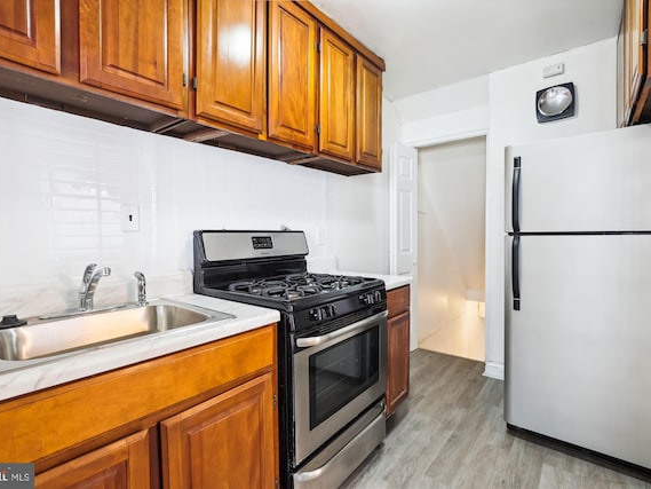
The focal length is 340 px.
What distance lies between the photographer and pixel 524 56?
260cm

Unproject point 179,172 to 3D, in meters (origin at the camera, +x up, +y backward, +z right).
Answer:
(0.35, -1.67, -0.72)

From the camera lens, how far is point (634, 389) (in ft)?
5.61

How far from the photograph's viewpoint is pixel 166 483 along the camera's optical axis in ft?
3.21

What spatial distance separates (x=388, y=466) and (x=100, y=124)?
214 cm

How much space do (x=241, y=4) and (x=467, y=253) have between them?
400cm

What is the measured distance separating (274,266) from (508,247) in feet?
4.66

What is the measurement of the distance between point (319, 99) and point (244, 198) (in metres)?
0.71

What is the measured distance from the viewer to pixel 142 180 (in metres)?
1.54

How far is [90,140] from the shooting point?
1380mm

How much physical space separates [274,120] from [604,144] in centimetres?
167

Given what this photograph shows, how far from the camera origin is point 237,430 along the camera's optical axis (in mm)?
1176

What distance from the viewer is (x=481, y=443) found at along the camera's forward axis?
2017 mm

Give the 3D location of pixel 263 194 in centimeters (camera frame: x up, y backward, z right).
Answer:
(31, -210, -38)

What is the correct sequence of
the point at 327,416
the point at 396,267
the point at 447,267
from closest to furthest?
the point at 327,416 < the point at 396,267 < the point at 447,267

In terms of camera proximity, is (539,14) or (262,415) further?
(539,14)

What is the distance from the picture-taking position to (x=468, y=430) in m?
2.16

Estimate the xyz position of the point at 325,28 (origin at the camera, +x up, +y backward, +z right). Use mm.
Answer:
(1263, -2002, -1)

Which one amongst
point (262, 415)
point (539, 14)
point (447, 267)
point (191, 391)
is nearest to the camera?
point (191, 391)

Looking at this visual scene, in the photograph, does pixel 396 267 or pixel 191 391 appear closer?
pixel 191 391

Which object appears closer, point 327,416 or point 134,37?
point 134,37

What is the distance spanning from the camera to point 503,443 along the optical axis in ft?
6.61

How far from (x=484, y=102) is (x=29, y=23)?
314cm
